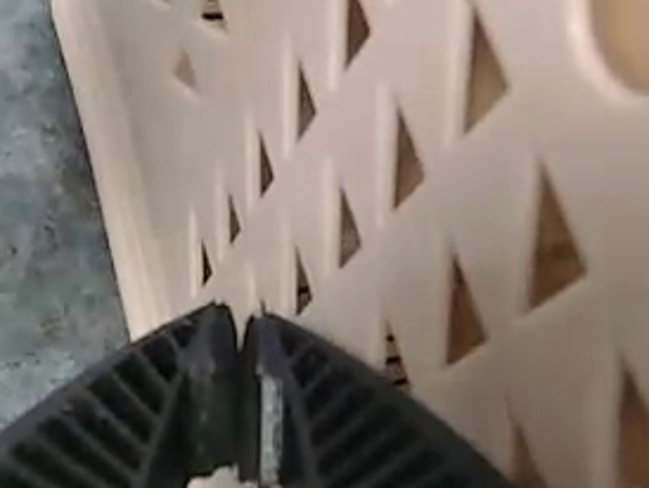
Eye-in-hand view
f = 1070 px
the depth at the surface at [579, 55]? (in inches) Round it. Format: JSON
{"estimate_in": 3}

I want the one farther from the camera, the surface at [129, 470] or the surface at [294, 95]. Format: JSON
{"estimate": "surface at [294, 95]"}

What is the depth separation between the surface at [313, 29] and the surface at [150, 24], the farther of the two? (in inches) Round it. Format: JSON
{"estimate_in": 2}

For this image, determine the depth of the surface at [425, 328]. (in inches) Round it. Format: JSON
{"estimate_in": 4}

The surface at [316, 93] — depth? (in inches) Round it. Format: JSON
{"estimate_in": 5}

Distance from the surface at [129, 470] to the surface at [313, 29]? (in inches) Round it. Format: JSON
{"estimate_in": 2}

